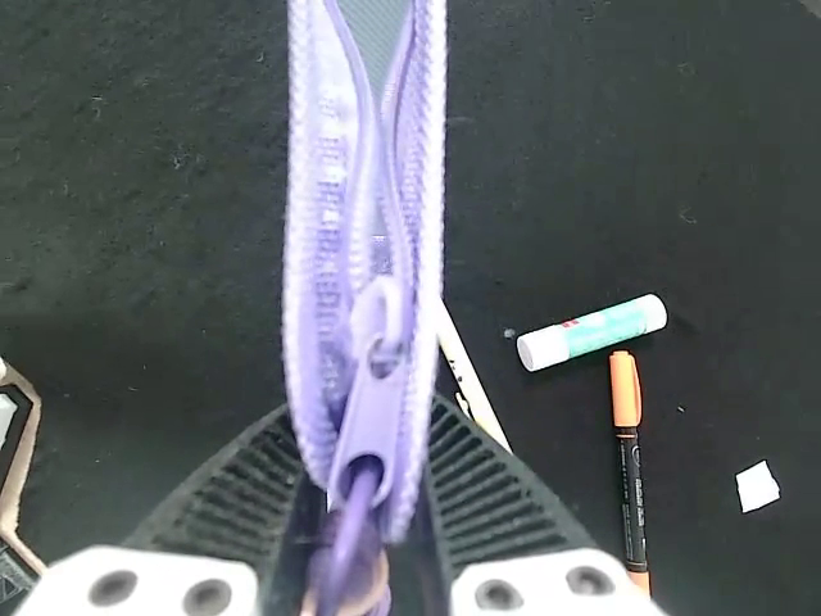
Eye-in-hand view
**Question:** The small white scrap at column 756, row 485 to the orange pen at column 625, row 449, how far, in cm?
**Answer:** approximately 7.9 centimetres

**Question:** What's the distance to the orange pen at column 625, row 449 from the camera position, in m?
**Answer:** approximately 0.313 metres

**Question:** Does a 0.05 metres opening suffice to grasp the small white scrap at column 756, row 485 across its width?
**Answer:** yes

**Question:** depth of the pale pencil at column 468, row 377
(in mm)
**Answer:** approximately 311 millimetres

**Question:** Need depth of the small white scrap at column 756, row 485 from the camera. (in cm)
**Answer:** approximately 32.1 centimetres

